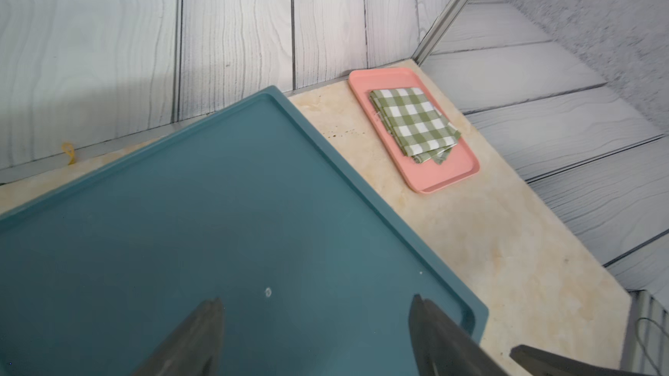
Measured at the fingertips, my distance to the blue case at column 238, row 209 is 7.2 cm.
